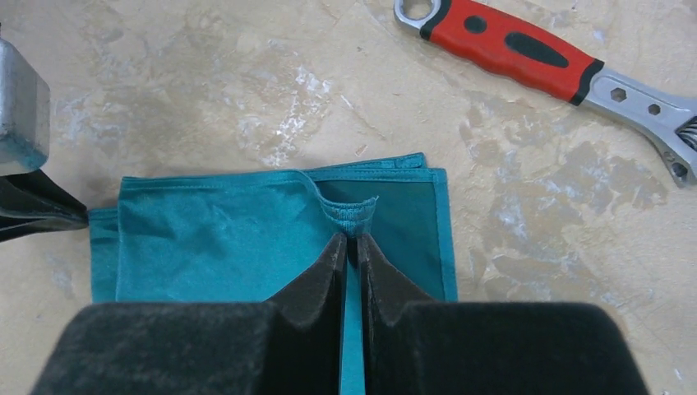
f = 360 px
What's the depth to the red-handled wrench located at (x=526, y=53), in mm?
216 mm
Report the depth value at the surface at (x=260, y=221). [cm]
24 cm
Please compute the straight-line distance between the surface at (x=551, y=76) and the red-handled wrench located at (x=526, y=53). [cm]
2 cm
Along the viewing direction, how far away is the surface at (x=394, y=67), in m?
0.24 m
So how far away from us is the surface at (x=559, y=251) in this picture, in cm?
21 cm
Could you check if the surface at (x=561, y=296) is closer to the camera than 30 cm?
yes
